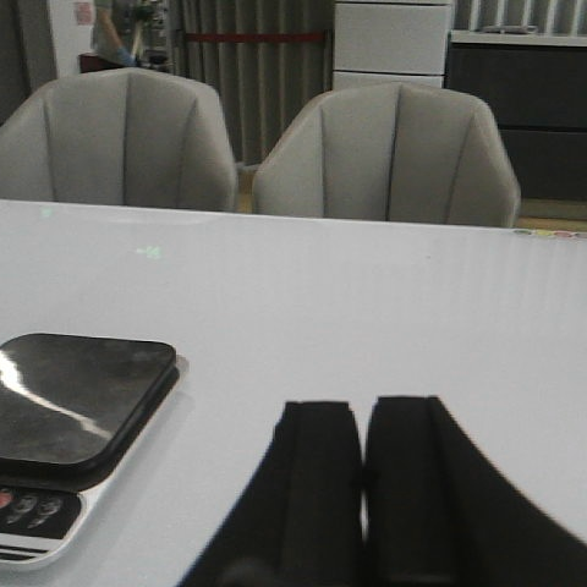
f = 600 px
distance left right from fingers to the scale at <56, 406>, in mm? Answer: 195 left
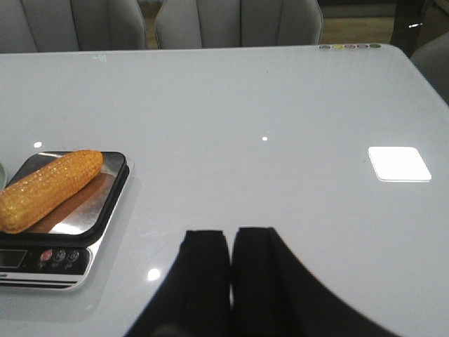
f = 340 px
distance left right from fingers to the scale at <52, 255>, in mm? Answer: 182 left
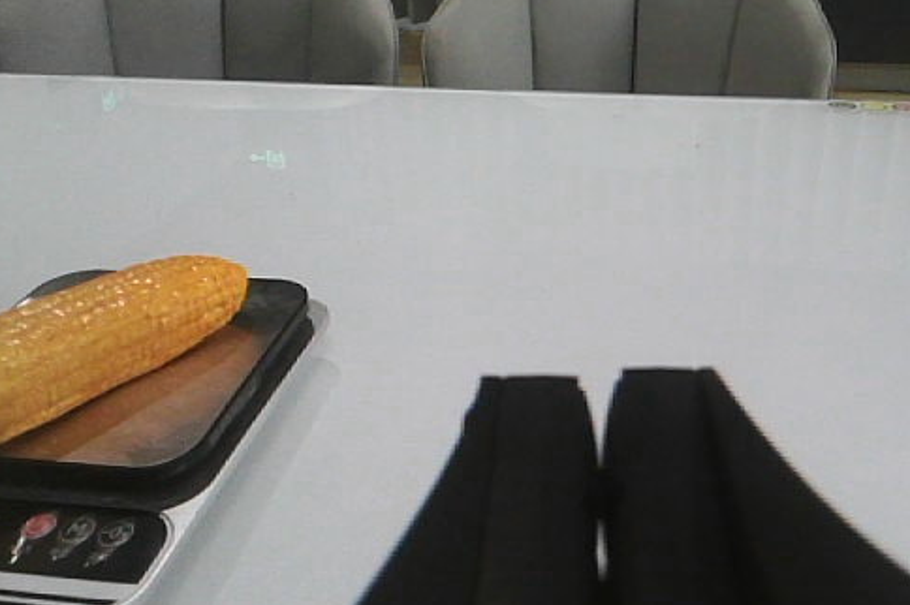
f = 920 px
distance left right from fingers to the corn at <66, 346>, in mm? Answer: 201 left
